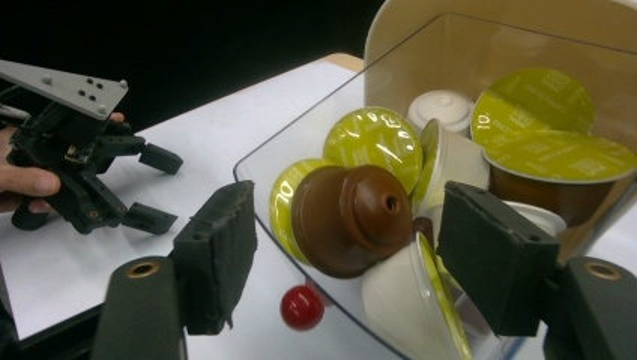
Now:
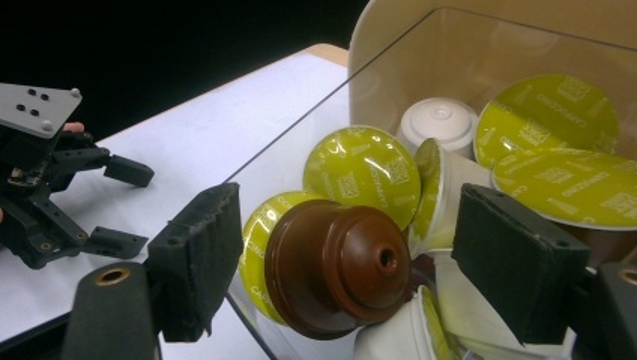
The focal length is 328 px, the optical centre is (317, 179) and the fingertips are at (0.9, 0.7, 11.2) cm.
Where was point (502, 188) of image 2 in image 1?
[490, 158]
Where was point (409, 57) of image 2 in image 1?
[417, 56]
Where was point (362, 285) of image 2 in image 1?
[372, 223]
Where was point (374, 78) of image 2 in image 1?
[386, 74]
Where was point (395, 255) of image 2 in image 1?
[398, 201]
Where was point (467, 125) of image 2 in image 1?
[466, 111]
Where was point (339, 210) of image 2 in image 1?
[353, 167]
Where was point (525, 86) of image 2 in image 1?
[514, 77]
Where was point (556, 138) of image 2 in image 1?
[540, 122]
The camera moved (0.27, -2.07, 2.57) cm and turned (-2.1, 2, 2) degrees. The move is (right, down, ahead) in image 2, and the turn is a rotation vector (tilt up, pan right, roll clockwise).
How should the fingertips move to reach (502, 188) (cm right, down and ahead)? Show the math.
Same point in image 1: (490, 158)
Lens distortion: small
Corrected for the turn = (490, 158) rotated by (2.1, -2, -2) degrees = (475, 141)
Disparity in y = 141 - 188 = -47 px
Pixels from centre = 141 - 179 = -38 px
Depth = (focal length × move down - pixels from centre × move ahead) / disparity = (328 × (-2.07) - (-38) × 2.57) / (-47) = (-678.96 - (-97.66)) / (-47) = -581.3 / (-47) = 12.4 cm
Right of the camera = (x - centre x) × depth / focal length = (502 - 317) × 12.4 / 328 = 7.0 cm
Down from the camera = (y - centre y) × depth / focal length = (188 - 179) × 12.4 / 328 = 0.3 cm
From the fingertips = (right, down, depth) - fingertips = (7.0, 0.3, 12.4) - (0.9, 0.7, 11.2) = (6.1, -0.4, 1.2) cm
Would closing now pinch that exact spot? no
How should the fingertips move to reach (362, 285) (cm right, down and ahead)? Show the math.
Same point in image 1: (372, 223)
Lens distortion: small
Corrected for the turn = (372, 223) rotated by (2.1, -2, -2) degrees = (361, 209)
Disparity in y = 209 - 285 = -76 px
Pixels from centre = 209 - 179 = 30 px
Depth = (focal length × move down - pixels from centre × move ahead) / disparity = (328 × (-2.07) - 30 × 2.57) / (-76) = (-678.96 - 77.1) / (-76) = -756.06 / (-76) = 9.9 cm
Right of the camera = (x - centre x) × depth / focal length = (362 - 317) × 9.9 / 328 = 1.4 cm
Down from the camera = (y - centre y) × depth / focal length = (285 - 179) × 9.9 / 328 = 3.2 cm
From the fingertips = (right, down, depth) - fingertips = (1.4, 3.2, 9.9) - (0.9, 0.7, 11.2) = (0.5, 2.5, -1.3) cm
Would closing now pinch that exact spot? no
